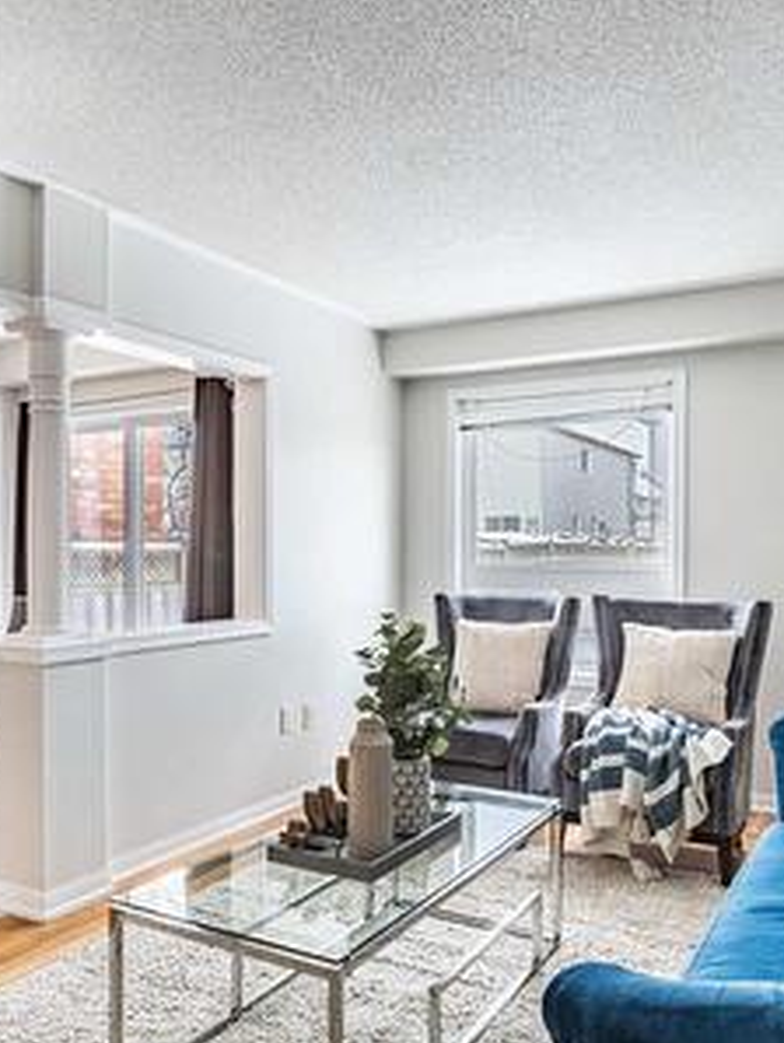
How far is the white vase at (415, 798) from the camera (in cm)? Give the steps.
Endpoints: (412, 757), (412, 836)
Physical span ≈ 20.3 cm
Apparent span = 836 - 757 = 79 px
Focal length ≈ 930 px
Depth = focal length * physical span / apparent span = 930 * 20.3 / 79 = 239.0 cm
